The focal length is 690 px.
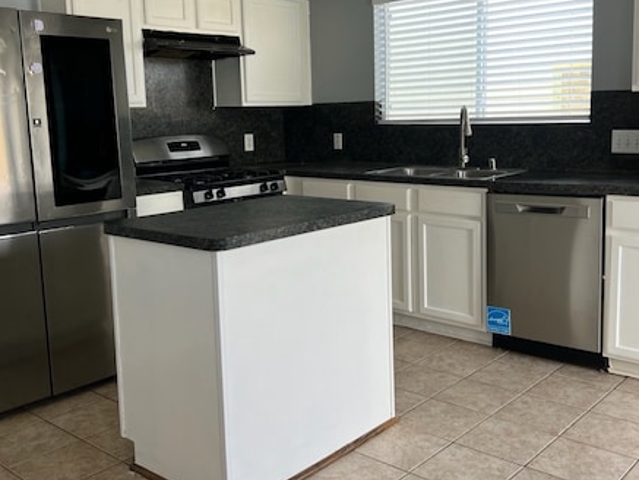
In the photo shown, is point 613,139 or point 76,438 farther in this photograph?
point 613,139

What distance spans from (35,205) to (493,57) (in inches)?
106

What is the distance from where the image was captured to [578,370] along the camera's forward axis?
3400mm

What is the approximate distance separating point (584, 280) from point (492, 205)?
589mm

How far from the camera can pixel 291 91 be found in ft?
16.1

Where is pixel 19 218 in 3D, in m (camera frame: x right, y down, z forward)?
(-1.30, -0.09, 3.03)

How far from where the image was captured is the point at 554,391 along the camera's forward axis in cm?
318

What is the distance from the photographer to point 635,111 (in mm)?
3580

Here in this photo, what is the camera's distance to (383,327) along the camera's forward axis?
277 centimetres

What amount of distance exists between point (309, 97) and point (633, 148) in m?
2.33

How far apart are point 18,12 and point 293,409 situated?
80.0 inches

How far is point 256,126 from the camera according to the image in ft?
16.7

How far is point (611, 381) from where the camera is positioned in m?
3.26

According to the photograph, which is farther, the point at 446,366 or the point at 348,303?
the point at 446,366

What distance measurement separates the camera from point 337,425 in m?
2.61

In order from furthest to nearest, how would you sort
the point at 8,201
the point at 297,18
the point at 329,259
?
the point at 297,18
the point at 8,201
the point at 329,259

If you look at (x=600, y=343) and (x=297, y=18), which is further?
(x=297, y=18)

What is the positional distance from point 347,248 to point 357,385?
54cm

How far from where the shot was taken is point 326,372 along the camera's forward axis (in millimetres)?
2536

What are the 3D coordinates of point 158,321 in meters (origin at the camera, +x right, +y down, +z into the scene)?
(-0.54, 0.27, 2.36)

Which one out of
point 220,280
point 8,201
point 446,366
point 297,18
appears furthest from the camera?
point 297,18

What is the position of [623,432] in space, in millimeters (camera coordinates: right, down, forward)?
(1210, 763, 2766)

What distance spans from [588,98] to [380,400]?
213 cm
